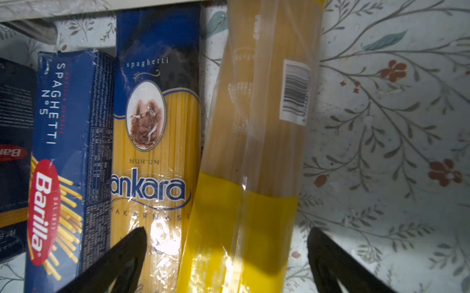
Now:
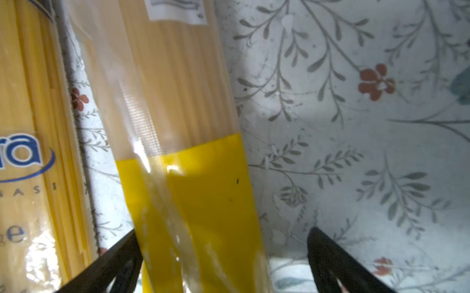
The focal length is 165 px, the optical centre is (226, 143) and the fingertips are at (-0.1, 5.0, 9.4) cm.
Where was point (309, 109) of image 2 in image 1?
[385, 186]
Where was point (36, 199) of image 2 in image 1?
[177, 224]
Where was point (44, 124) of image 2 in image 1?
[189, 173]
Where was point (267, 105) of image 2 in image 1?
[349, 177]
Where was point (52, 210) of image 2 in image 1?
[183, 233]
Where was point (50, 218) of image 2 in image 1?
[181, 239]
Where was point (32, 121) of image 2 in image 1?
[183, 171]
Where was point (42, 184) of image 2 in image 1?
[181, 214]
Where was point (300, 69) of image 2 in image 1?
[377, 154]
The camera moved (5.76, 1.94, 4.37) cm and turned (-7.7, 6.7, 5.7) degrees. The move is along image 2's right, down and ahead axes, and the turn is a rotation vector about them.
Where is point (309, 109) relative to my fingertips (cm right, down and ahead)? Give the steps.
Same point in image 1: (385, 186)
Lens distortion: small
With the camera's turn undone = (385, 186) rotated by (7.7, -6.7, -5.7) degrees = (351, 147)
Shift in x = 351 − 309 = 42 px
Pixels from centre = 351 − 226 = 125 px
Depth = (focal length × move right − pixels from centre × move ahead) / shift = (165 × 5.76 − 125 × 4.37) / 42 = (950.4 − 546.25) / 42 = 404.15 / 42 = 9.6 cm
Right of the camera ≈ 4.9 cm
Down from the camera ≈ -1.8 cm
Offset = (right, down, depth) − fingertips = (4.9, -1.8, 9.6) − (-0.1, 5.0, 9.4) = (5.0, -6.8, 0.2) cm
Would closing now pinch that exact spot? no
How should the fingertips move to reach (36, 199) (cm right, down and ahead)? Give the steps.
Same point in image 1: (177, 224)
Lens distortion: small
With the camera's turn undone = (177, 224) rotated by (7.7, -6.7, -5.7) degrees = (166, 206)
Shift in x = 166 − 36 = 130 px
Pixels from centre = 166 − 226 = -60 px
Depth = (focal length × move right − pixels from centre × move ahead) / shift = (165 × 5.76 − (-60) × 4.37) / 130 = (950.4 − (-262.2)) / 130 = 1212.6 / 130 = 9.3 cm
Right of the camera ≈ -10.8 cm
Down from the camera ≈ 3.0 cm
Offset = (right, down, depth) − fingertips = (-10.8, 3.0, 9.3) − (-0.1, 5.0, 9.4) = (-10.7, -2.0, -0.1) cm
Would closing now pinch that exact spot? no
